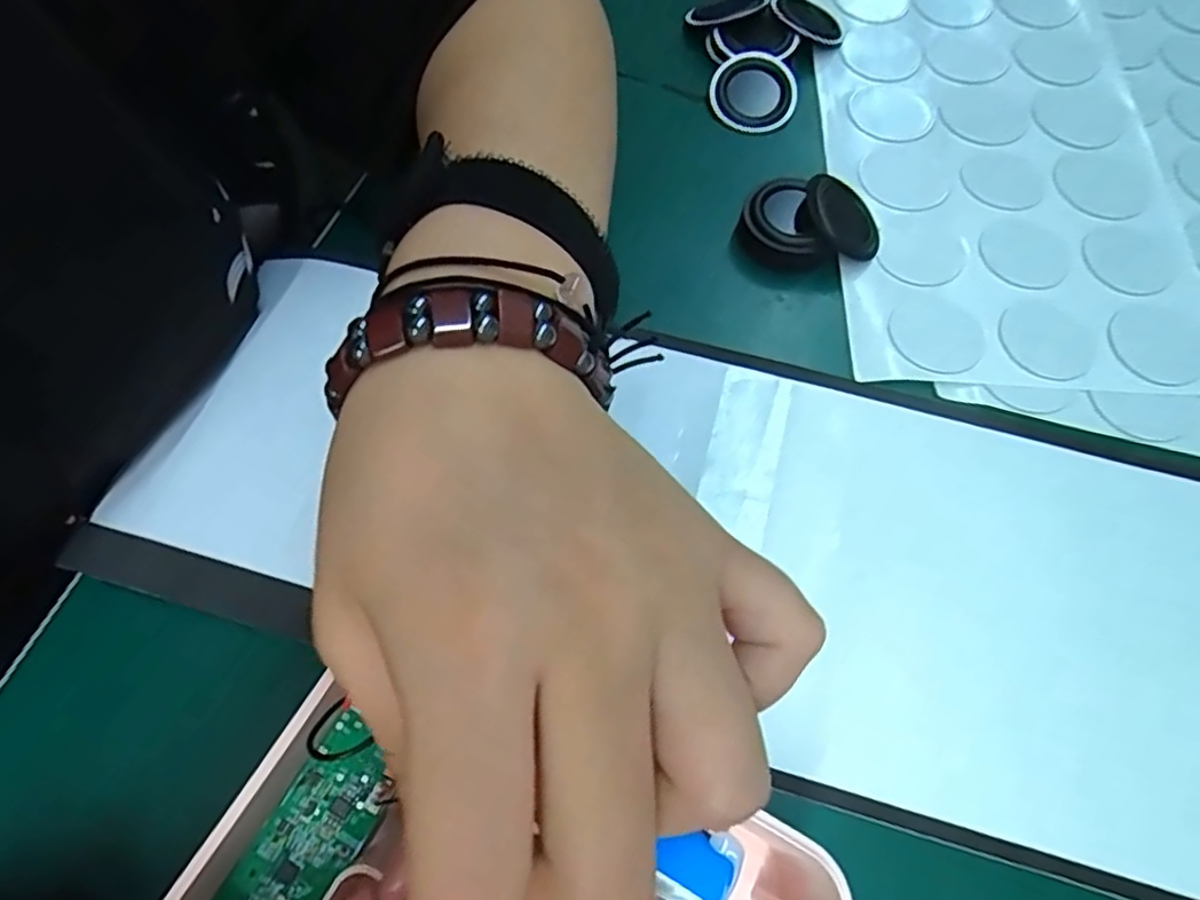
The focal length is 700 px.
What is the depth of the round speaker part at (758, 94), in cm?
31.2
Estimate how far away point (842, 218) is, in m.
0.267
